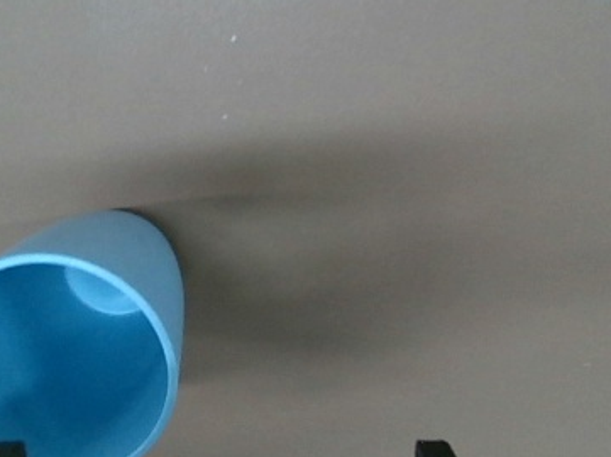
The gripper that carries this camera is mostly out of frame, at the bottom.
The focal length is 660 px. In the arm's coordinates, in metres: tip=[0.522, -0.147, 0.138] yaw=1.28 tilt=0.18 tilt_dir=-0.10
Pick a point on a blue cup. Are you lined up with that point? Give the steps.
Blue cup: pixel (56, 368)
Going straight down, the gripper lands at: (230, 258)
Offset right in the image: about -0.074 m
Offset up in the image: about -0.033 m
Image right, in the arm's axes = (cos(yaw), sin(yaw)) = (cos(1.28), sin(1.28)) = (0.287, 0.958)
Image up, in the arm's axes = (-sin(yaw), cos(yaw)) = (-0.958, 0.287)
Move = offset right * image right + offset up * image up = -0.074 * (0.287, 0.958) + (-0.033) * (-0.958, 0.287) = (0.010, -0.080) m
New position = tip + move = (0.522, -0.147) + (0.010, -0.080) = (0.532, -0.227) m
Distance to move = sqrt(0.010^2 + (-0.080)^2) = 0.081 m
Lined up (within 0.02 m)? 0.081 >= 0.02, so no
